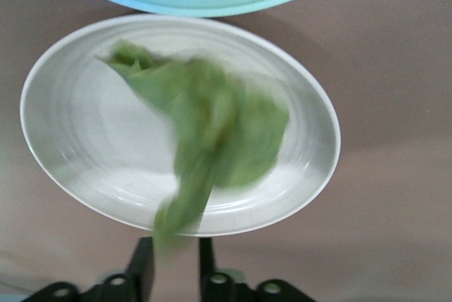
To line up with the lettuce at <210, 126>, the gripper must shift right.
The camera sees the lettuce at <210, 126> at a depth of 17.6 cm.
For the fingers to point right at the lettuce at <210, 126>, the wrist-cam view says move up.
